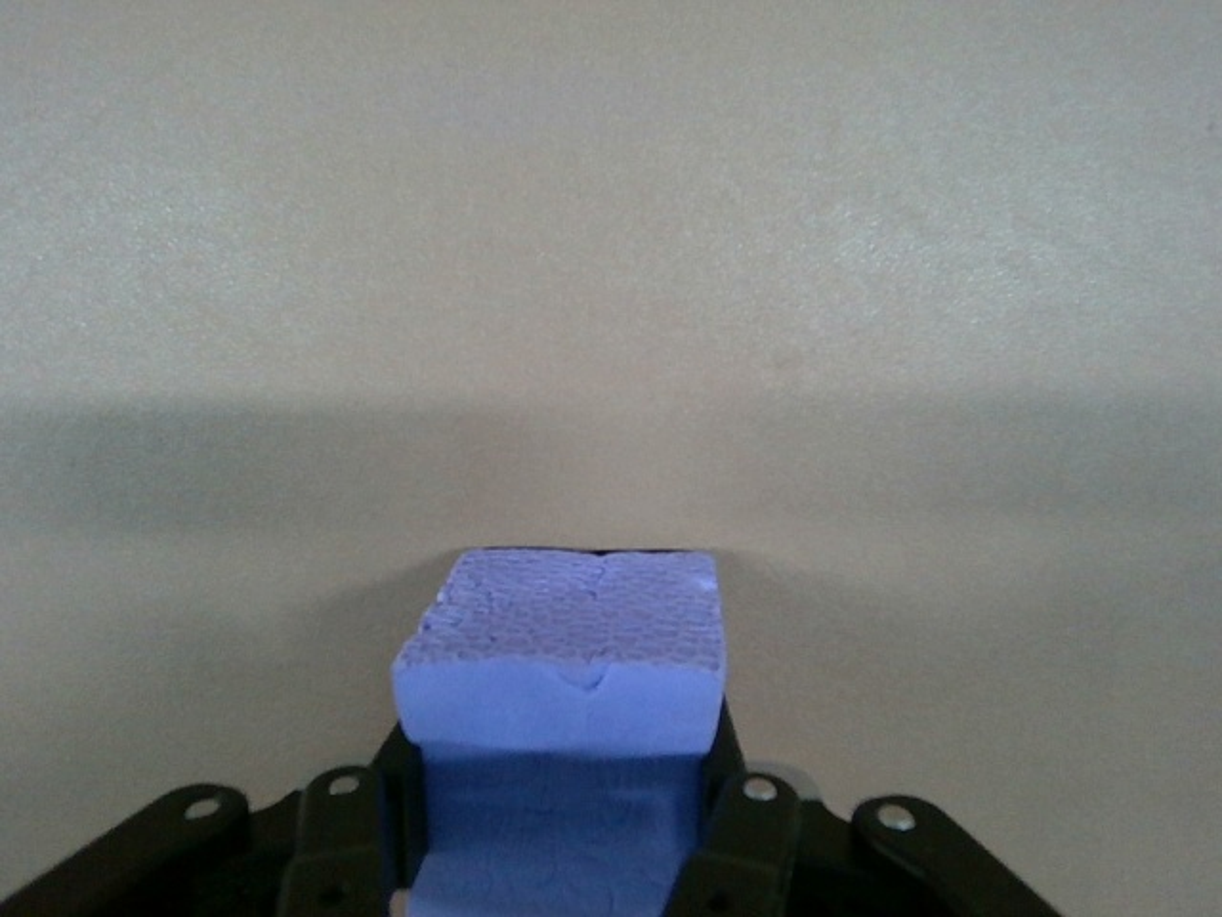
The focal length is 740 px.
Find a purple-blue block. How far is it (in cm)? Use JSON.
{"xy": [558, 677], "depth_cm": 11.9}
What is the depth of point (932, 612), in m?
0.184
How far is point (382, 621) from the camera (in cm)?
18.1
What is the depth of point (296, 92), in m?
0.162
